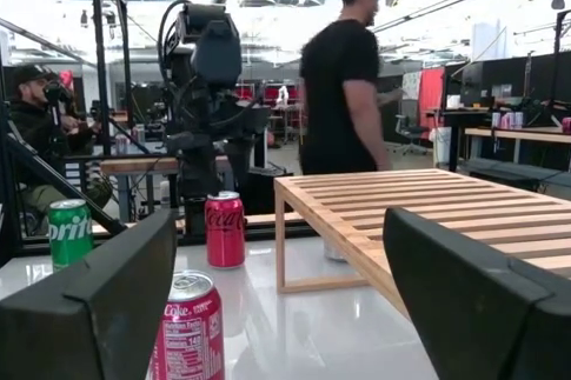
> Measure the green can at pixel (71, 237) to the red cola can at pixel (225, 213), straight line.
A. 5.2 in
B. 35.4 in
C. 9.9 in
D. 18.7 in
C
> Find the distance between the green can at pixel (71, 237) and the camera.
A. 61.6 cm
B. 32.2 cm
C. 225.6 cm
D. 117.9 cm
A
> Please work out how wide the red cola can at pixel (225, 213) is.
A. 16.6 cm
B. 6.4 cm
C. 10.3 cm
B
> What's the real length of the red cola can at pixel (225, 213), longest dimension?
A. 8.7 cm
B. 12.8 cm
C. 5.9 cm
B
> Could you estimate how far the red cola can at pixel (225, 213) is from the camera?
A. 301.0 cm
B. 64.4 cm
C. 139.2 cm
B
